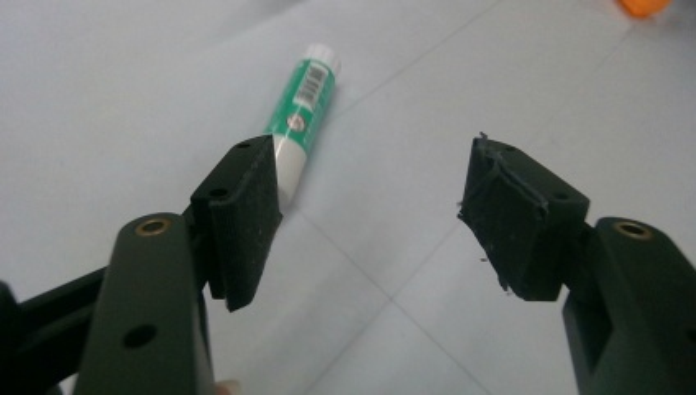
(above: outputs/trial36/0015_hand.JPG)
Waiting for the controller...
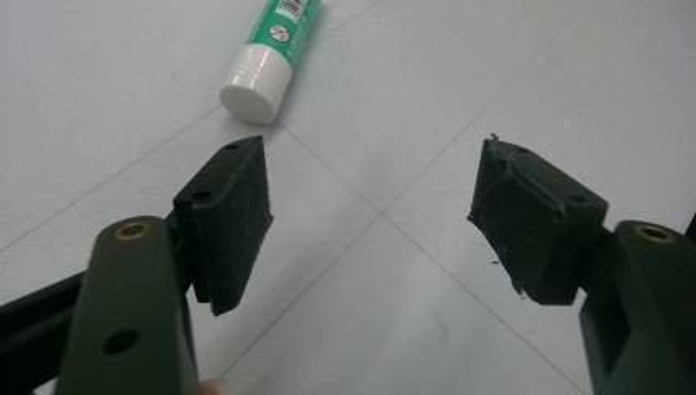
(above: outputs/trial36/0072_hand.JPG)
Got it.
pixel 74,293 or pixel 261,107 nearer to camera pixel 74,293
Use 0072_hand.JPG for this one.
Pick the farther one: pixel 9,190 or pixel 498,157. pixel 9,190
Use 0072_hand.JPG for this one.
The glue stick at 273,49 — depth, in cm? 15.8 cm
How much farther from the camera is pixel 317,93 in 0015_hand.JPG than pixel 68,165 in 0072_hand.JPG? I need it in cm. 3.6 cm
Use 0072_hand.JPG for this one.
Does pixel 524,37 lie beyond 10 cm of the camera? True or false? true
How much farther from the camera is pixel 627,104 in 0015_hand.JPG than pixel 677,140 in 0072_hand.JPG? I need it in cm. 5.0 cm
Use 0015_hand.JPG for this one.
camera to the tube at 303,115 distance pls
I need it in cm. 17.8 cm
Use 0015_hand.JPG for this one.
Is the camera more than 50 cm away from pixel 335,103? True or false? false
